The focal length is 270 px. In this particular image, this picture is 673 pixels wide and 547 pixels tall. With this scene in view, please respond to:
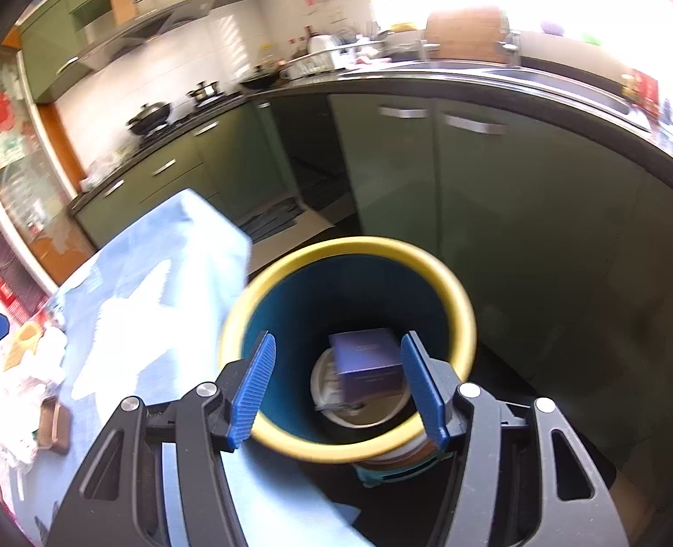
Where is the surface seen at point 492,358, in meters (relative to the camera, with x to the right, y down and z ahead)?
(0.494, 0.270, 0.726)

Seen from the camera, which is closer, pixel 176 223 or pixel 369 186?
pixel 176 223

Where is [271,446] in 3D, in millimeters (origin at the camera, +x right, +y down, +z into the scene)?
(-48, 130, 170)

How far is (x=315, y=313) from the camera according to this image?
35.0 centimetres

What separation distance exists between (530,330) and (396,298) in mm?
462

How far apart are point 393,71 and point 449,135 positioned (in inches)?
9.92

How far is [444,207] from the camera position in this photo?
0.59 m

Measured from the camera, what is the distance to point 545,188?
327 millimetres

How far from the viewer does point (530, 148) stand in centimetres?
31.1

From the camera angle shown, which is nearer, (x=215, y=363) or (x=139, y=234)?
(x=215, y=363)

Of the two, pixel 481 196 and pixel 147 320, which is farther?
pixel 481 196

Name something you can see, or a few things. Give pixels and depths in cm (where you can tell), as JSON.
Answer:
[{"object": "small brown tray", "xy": [53, 423]}, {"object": "yellow-rimmed trash bin", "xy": [454, 299], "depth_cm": 22.4}, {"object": "purple box", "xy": [366, 363], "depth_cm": 29.9}]

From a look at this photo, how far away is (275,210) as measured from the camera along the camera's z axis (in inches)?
68.02

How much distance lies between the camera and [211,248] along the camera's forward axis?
0.37 m

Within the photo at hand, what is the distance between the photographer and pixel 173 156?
4.068ft

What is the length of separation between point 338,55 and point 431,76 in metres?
0.75

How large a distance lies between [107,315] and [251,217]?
5.052 feet

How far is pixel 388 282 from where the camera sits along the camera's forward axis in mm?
310
